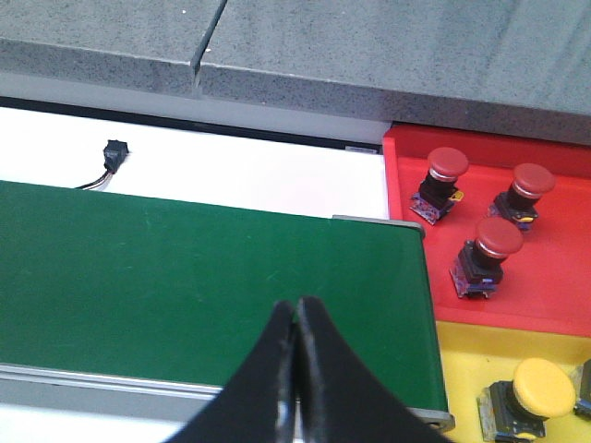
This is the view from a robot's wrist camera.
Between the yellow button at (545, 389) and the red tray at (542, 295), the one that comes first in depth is the yellow button.
